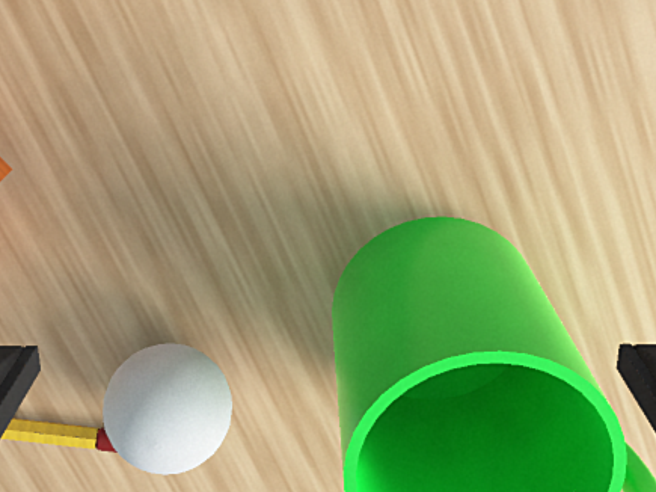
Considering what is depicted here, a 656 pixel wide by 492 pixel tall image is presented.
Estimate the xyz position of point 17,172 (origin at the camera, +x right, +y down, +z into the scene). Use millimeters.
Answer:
(-94, -22, 260)

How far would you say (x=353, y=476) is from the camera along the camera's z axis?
20.7 cm

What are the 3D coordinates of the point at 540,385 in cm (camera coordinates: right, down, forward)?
(6.4, 4.2, 26.3)

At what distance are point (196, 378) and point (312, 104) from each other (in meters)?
0.09

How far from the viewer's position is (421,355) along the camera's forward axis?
20.0cm

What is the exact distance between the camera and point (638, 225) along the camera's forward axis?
0.27 metres

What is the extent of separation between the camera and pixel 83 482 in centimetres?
30.6

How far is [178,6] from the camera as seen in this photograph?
0.24 meters

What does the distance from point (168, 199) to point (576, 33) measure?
131 mm

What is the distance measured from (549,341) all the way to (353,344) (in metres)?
0.05

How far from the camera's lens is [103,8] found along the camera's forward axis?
24.1cm

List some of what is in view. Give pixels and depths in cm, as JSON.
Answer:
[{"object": "pencil", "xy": [14, 432], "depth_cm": 28.8}, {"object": "ball", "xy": [168, 408], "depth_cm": 25.2}, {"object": "mug", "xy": [475, 429], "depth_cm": 27.2}]

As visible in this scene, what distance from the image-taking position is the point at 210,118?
255 millimetres

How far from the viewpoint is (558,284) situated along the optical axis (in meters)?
0.28

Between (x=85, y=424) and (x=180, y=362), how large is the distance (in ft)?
0.19
